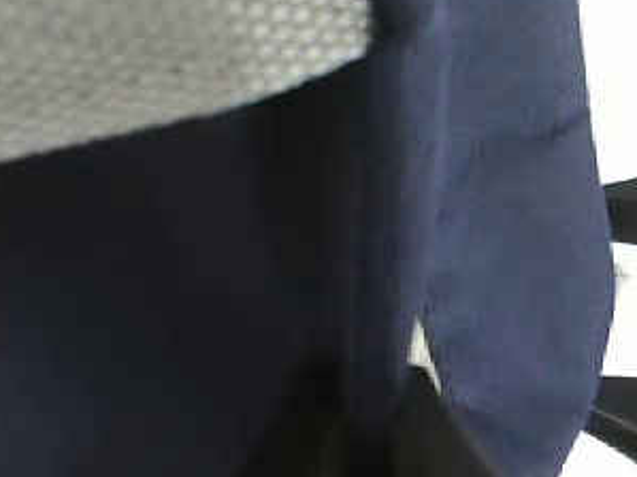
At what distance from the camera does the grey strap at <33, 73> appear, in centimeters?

10.2cm.

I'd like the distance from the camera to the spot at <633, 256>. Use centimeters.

57.5cm.

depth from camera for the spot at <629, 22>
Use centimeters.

54.8cm.

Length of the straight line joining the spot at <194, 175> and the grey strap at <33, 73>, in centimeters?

2.6cm.

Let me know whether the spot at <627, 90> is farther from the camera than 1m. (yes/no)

No.

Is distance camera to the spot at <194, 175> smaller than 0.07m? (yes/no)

No.

